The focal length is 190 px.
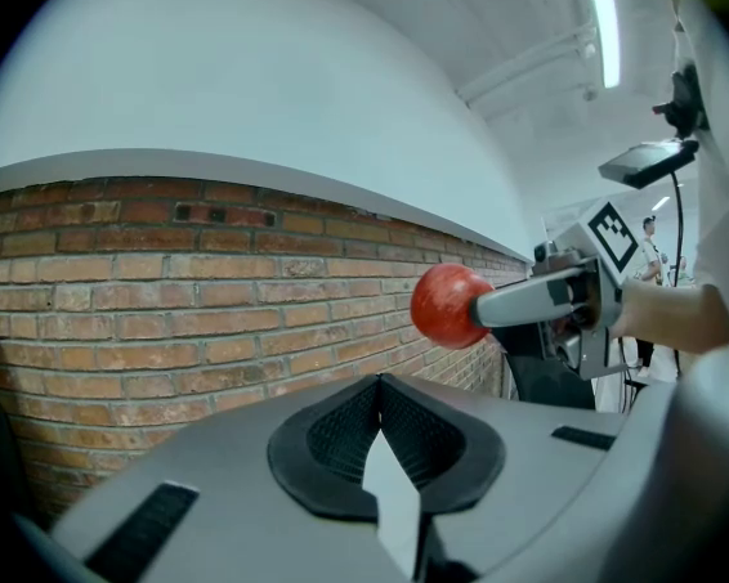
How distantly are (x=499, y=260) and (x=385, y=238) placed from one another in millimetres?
1322

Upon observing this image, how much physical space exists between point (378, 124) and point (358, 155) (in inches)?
7.12

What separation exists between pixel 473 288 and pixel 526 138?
355.3 cm

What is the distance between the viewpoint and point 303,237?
0.481 metres

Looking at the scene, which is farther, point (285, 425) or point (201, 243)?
point (201, 243)

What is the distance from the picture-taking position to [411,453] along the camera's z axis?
7.9cm

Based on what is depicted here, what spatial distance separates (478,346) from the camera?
1.034 m

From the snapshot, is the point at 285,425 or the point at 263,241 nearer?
the point at 285,425

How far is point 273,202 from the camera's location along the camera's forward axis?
0.437 meters

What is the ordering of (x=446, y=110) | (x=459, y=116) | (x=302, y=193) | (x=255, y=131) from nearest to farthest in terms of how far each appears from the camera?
(x=255, y=131), (x=302, y=193), (x=446, y=110), (x=459, y=116)

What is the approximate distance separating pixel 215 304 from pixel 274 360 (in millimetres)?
180

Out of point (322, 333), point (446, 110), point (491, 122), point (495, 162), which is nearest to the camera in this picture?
point (322, 333)

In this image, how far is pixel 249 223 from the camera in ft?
1.325

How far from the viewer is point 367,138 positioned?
0.445m

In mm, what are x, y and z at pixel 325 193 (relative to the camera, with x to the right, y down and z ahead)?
(-98, -238, 440)

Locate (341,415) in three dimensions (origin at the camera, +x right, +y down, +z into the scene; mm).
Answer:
(-11, 56, 80)

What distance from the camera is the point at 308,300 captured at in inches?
18.90

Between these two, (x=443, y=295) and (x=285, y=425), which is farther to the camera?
(x=443, y=295)

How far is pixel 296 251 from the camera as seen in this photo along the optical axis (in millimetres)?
470

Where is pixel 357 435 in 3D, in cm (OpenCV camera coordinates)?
(-0.5, 7.4, 8.7)

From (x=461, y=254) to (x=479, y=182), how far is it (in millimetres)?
492

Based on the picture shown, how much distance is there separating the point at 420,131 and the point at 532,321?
84.0 cm

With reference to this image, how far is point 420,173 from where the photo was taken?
0.577 meters
